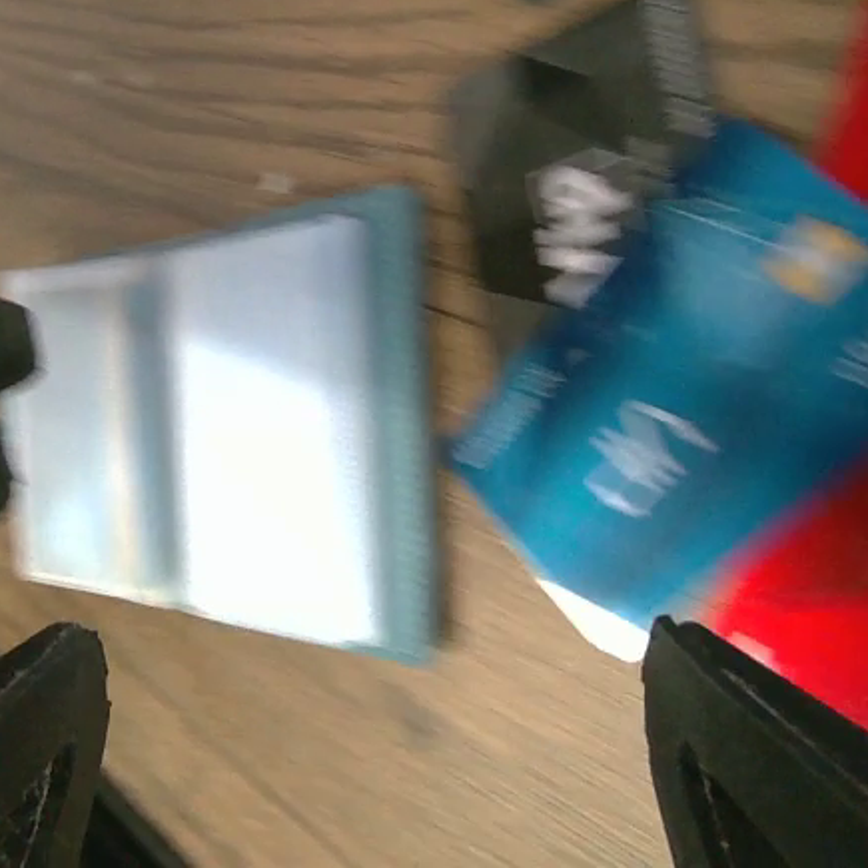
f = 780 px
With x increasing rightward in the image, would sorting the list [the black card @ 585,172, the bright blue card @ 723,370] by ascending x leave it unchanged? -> yes
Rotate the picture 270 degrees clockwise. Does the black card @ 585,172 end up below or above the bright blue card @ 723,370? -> below
